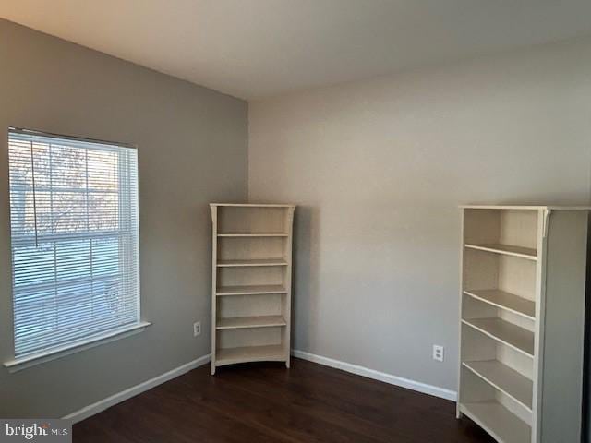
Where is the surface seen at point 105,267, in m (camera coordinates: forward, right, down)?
(2.77, -1.40, 0.34)

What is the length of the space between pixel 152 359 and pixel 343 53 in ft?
9.27

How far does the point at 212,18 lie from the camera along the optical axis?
7.07ft

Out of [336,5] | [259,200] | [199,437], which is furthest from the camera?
[259,200]

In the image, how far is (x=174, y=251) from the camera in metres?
3.26

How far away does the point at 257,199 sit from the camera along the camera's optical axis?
3.94 meters

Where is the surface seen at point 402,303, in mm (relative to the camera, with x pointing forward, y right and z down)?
(3154, 894, 685)

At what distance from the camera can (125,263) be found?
2.90 m

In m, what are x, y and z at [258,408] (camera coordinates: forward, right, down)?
(2.83, -0.28, 1.41)

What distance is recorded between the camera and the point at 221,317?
3.66 metres

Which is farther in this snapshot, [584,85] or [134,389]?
[134,389]

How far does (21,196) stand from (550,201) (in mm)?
3340

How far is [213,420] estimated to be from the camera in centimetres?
267

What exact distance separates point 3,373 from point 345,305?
2.52 m

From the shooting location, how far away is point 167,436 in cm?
248

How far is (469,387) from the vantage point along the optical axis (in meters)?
2.67

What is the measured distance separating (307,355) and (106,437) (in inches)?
72.9

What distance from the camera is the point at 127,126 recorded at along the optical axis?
2.85m

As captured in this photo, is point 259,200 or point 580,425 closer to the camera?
point 580,425

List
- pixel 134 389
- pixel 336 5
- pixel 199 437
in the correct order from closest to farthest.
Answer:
pixel 336 5, pixel 199 437, pixel 134 389

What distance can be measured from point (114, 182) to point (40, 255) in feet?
2.35

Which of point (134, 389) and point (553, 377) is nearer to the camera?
point (553, 377)

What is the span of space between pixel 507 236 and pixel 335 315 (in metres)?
1.62
